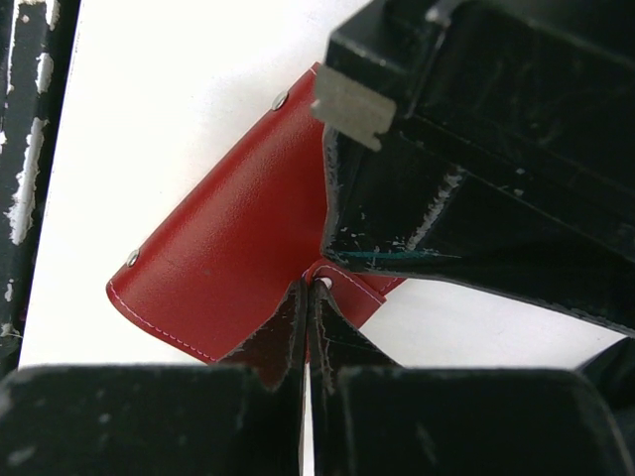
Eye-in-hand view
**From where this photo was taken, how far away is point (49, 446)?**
About 3.0 cm

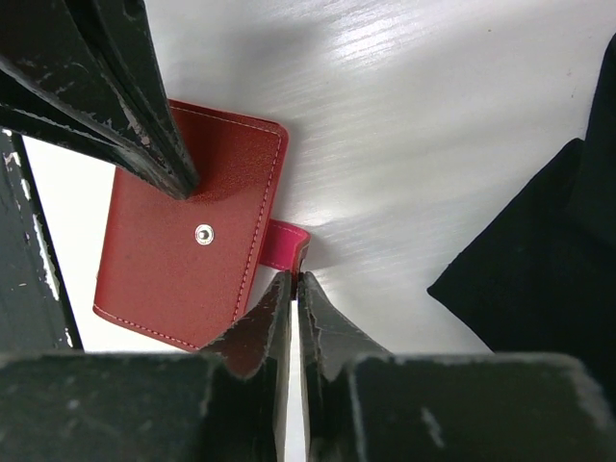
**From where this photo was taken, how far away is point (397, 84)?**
About 16.6 cm

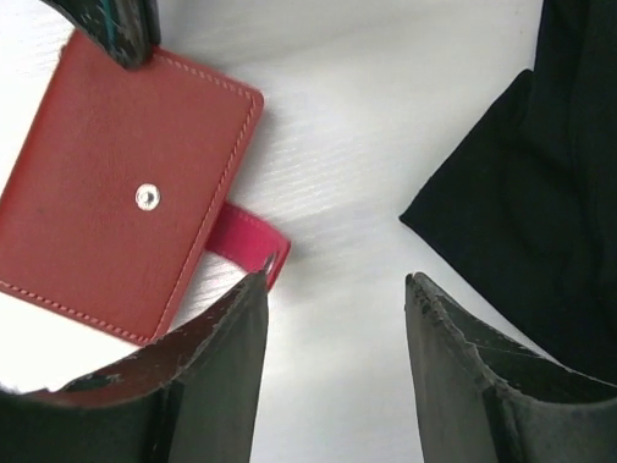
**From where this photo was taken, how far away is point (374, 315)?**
About 21.2 cm

